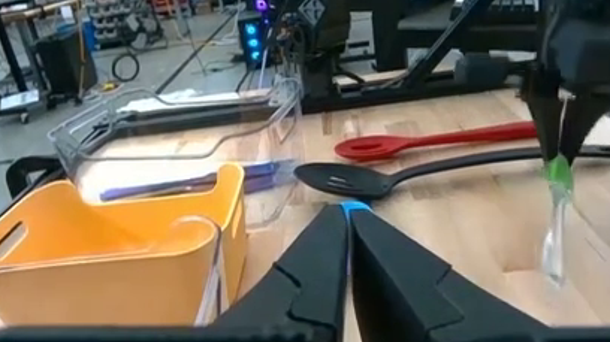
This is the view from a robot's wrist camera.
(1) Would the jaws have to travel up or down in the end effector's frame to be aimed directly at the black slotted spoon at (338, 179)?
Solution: Down.
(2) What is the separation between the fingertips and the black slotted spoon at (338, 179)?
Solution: 40.2 cm.
